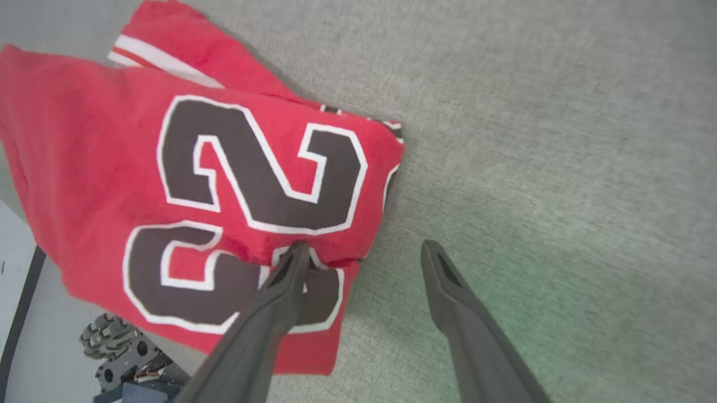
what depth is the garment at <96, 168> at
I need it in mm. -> 105mm or so.
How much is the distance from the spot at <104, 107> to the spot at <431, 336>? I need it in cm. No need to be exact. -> It comes to 17cm.
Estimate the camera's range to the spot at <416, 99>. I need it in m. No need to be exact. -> Its depth is about 0.13m.
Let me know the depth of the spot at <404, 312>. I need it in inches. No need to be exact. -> Its depth is about 5in.
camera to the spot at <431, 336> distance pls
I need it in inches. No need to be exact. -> That's 5in.
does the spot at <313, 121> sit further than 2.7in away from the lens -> yep
